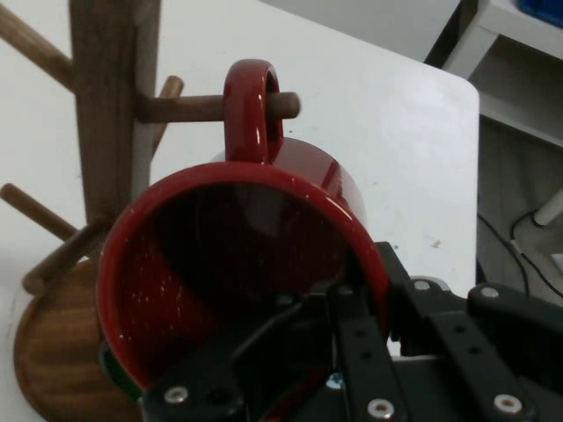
So how far is the wooden mug tree at 104,115 from pixel 485,72 in cm?
About 141.8 centimeters.
what depth is the wooden mug tree at 104,115 at
Measure in cm.
About 15.8 centimeters.
Camera distance of pixel 371,194 in cm?
About 53.9 centimeters.
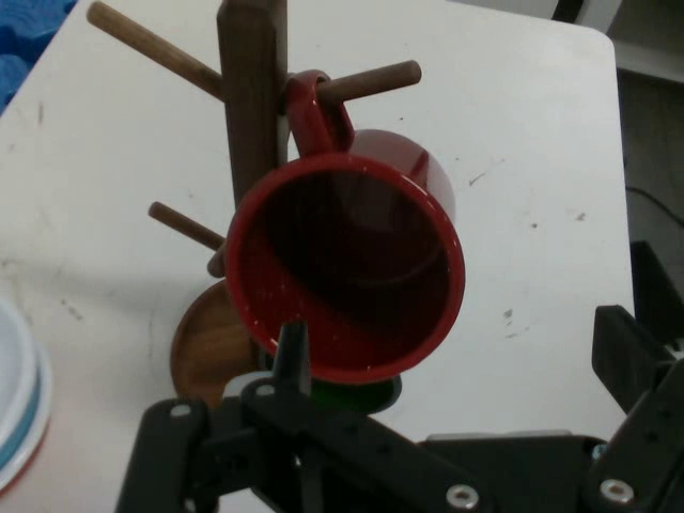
So how far is the red mug at 347,266 from pixel 119,343 in cm?
About 22.0 centimeters.
what depth is the red mug at 347,266 at
Measure in cm.
About 34.1 centimeters.
Camera distance of pixel 206,214 in cm?
About 54.0 centimeters.
